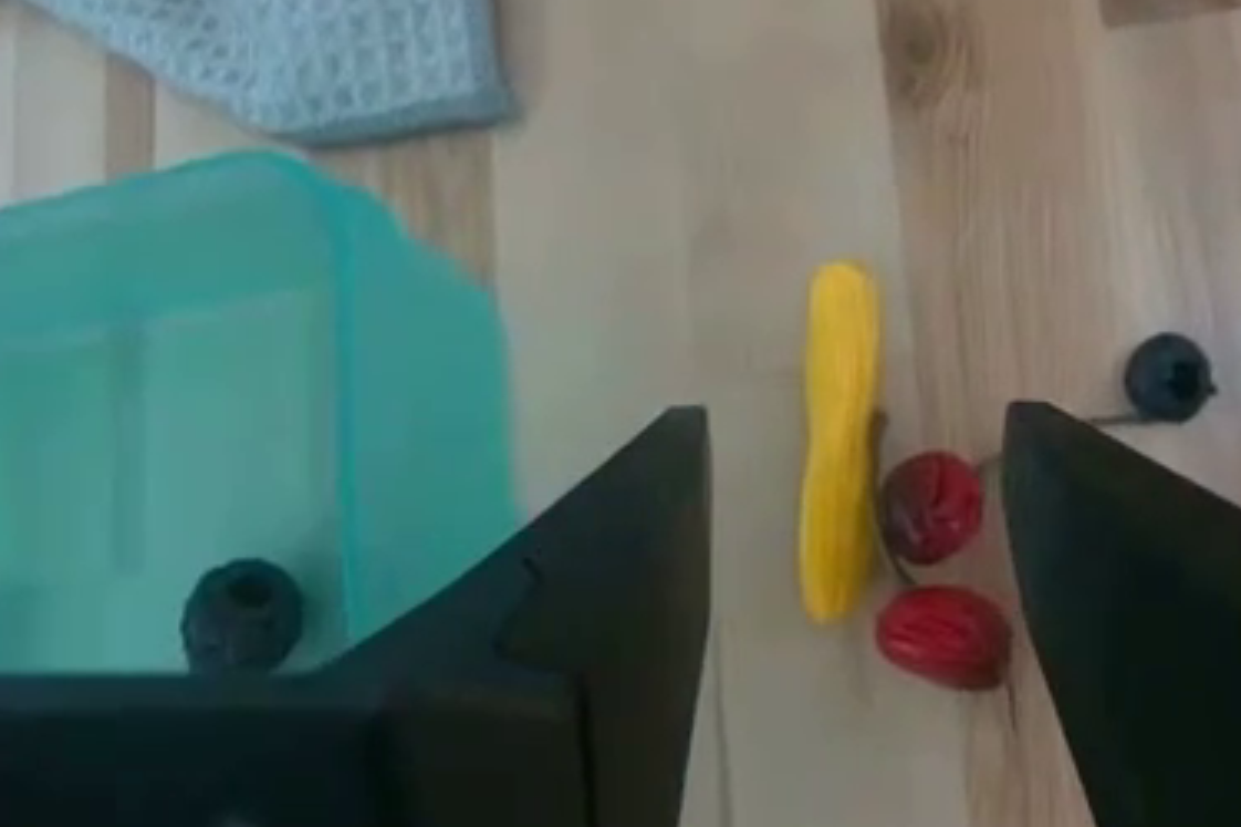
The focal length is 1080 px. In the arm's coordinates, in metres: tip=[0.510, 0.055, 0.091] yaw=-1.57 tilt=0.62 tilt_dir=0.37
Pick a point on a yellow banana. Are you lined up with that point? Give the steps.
Yellow banana: at (834, 436)
Spot straight below the gripper: (934, 462)
Gap right in the picture ≈ -0.018 m
Gap up in the picture ≈ 0.005 m
Picture right, in the arm's axes = (cos(yaw), sin(yaw)) = (cos(-1.57), sin(-1.57)) = (0.001, -1.000)
Picture up, in the arm's axes = (-sin(yaw), cos(yaw)) = (1.000, 0.001)
Move = gap right × picture right + gap up × picture up = -0.018 × (0.001, -1.000) + 0.005 × (1.000, 0.001) = (0.005, 0.018) m
New position = tip + move = (0.510, 0.055) + (0.005, 0.018) = (0.515, 0.073) m
Distance to move = √(0.005² + 0.018²) = 0.019 m
Lined up (within 0.02 m)? 0.019 < 0.02, so yes
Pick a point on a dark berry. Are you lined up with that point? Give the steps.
Dark berry: at (1172, 373)
Spot straight below the gripper: (934, 462)
Gap right in the picture ≈ 0.041 m
Gap up in the picture ≈ 0.015 m
Picture right, in the arm's axes = (cos(yaw), sin(yaw)) = (cos(-1.57), sin(-1.57)) = (0.001, -1.000)
Picture up, in the arm's axes = (-sin(yaw), cos(yaw)) = (1.000, 0.001)
Move = gap right × picture right + gap up × picture up = 0.041 × (0.001, -1.000) + 0.015 × (1.000, 0.001) = (0.015, -0.041) m
New position = tip + move = (0.510, 0.055) + (0.015, -0.041) = (0.525, 0.014) m
Distance to move = √(0.015² + (-0.041)²) = 0.044 m
Lined up (within 0.02 m)? 0.044 ≥ 0.02, so no
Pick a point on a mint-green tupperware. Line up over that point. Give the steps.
Mint-green tupperware: at (58, 436)
Spot straight below the gripper: (934, 462)
Gap right in the picture ≈ -0.206 m
Gap up in the picture ≈ 0.007 m
Picture right, in the arm's axes = (cos(yaw), sin(yaw)) = (cos(-1.57), sin(-1.57)) = (0.001, -1.000)
Picture up, in the arm's axes = (-sin(yaw), cos(yaw)) = (1.000, 0.001)
Move = gap right × picture right + gap up × picture up = -0.206 × (0.001, -1.000) + 0.007 × (1.000, 0.001) = (0.007, 0.206) m
New position = tip + move = (0.510, 0.055) + (0.007, 0.206) = (0.517, 0.261) m
Distance to move = √(0.007² + 0.206²) = 0.206 m
Already lined up (within 0.02 m)? 0.206 ≥ 0.02, so no
